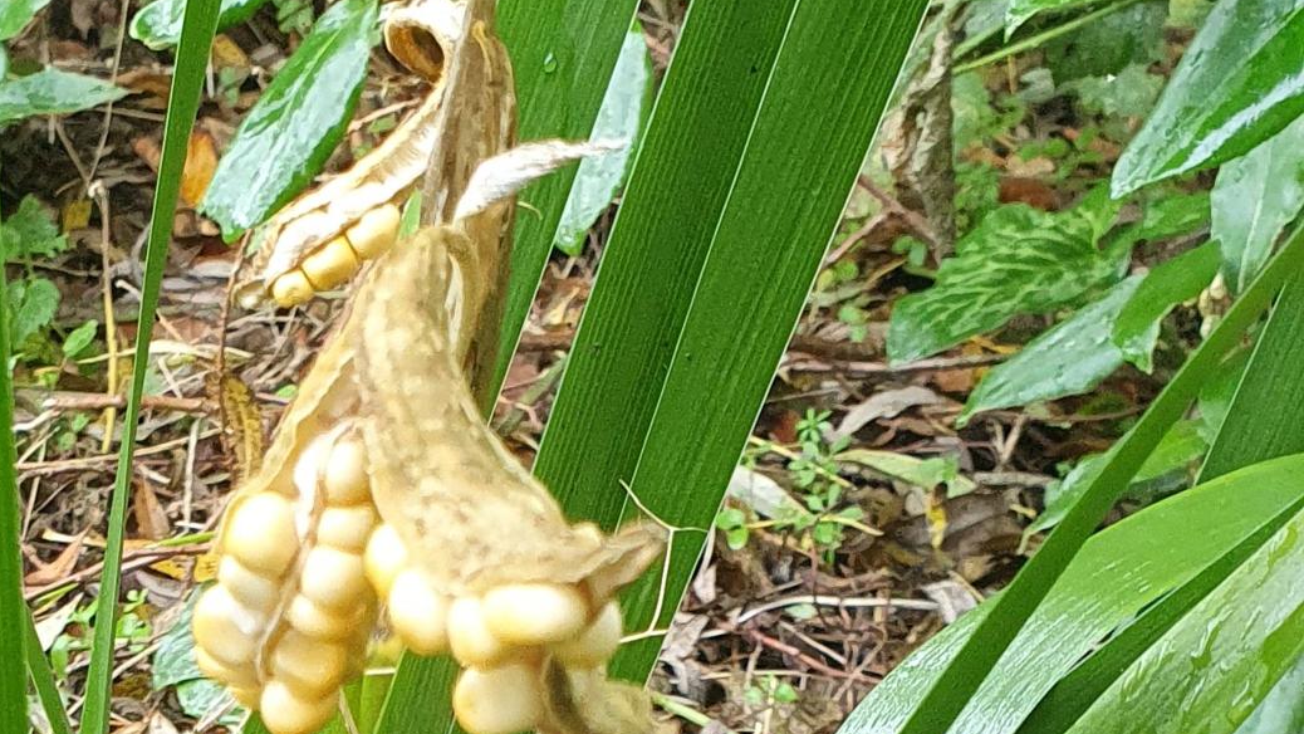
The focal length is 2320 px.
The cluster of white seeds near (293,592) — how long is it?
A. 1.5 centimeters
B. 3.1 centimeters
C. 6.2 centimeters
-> B
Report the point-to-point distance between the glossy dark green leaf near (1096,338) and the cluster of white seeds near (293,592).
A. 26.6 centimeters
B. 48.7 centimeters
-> B
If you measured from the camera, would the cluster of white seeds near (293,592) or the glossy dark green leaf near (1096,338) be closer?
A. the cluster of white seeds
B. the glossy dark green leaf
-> A
